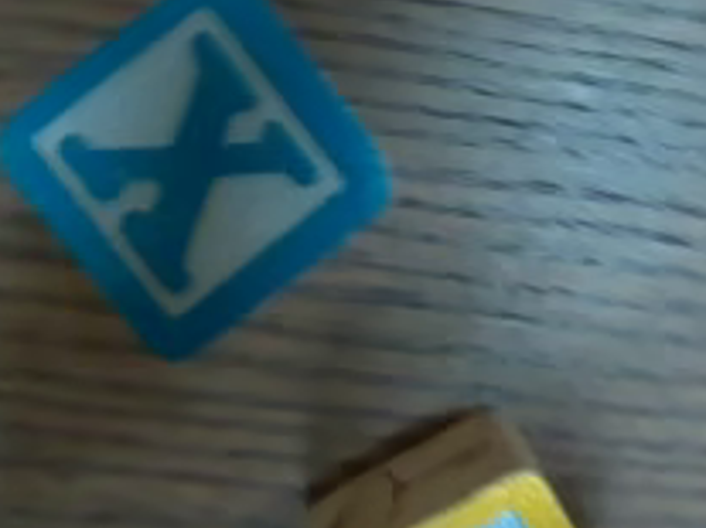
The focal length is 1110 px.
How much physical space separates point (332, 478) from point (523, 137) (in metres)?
0.05

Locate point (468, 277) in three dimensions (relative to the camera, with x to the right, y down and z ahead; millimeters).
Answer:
(16, 2, 146)

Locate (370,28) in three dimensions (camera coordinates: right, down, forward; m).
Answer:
(0.003, -0.030, 0.143)

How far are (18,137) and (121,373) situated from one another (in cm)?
4.3

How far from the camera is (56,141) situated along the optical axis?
0.372 feet

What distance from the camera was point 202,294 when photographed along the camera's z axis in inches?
4.49

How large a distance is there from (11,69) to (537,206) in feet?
0.22

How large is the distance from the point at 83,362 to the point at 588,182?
0.229ft

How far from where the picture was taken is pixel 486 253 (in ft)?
0.48

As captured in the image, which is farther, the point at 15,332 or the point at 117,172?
the point at 15,332

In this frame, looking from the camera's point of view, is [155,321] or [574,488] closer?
[155,321]

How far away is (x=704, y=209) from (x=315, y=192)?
60mm

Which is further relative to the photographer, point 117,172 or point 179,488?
point 179,488

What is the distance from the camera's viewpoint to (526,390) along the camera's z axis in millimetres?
147

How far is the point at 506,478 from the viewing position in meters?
0.12

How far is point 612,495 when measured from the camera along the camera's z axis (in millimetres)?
148

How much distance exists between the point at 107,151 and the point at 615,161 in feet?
0.22

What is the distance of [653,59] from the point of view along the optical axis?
0.471ft

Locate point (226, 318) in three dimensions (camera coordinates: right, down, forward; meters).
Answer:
(-0.013, 0.006, 0.114)

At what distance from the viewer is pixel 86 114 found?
4.45 inches

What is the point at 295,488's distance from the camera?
148 millimetres
